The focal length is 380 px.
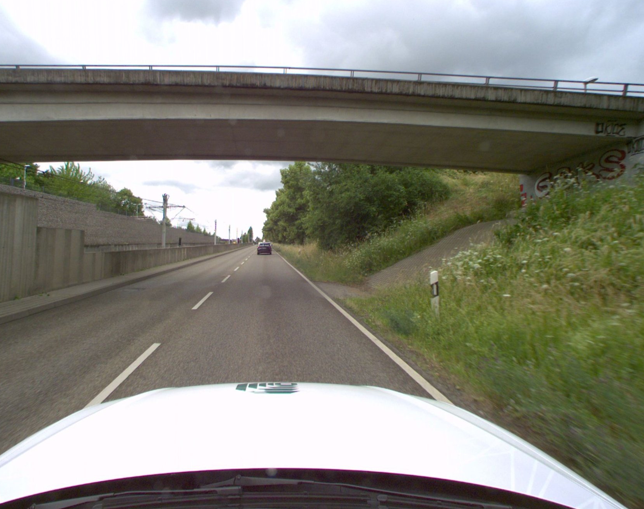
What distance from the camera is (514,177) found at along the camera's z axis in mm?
19657

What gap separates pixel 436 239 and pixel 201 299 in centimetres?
1018

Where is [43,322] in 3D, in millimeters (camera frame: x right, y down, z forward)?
(-5436, 1332, 6605)

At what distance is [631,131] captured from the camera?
39.9 feet

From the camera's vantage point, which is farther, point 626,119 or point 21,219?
point 626,119

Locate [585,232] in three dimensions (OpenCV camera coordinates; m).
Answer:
(4.60, -0.41, 7.56)

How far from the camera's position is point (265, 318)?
751 cm

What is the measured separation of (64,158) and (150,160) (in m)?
3.24

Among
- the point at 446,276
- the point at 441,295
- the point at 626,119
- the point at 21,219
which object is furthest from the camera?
the point at 626,119

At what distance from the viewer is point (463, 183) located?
75.7 feet

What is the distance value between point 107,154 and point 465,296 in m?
13.7

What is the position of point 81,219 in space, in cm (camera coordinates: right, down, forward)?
(-2057, -290, 2911)

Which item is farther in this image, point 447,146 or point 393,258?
point 393,258

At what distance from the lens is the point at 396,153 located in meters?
14.2

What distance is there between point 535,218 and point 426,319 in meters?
5.20

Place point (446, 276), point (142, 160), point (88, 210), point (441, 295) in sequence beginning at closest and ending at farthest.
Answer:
point (441, 295) → point (446, 276) → point (142, 160) → point (88, 210)

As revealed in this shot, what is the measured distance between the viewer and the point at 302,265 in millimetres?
20995

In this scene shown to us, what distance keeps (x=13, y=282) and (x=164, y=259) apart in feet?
45.2

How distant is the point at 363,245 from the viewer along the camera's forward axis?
19.6 metres

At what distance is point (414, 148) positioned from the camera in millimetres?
13735

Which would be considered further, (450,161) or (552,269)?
(450,161)

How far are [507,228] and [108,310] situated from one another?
32.1 feet

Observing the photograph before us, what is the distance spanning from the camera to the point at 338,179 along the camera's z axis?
22.3 meters
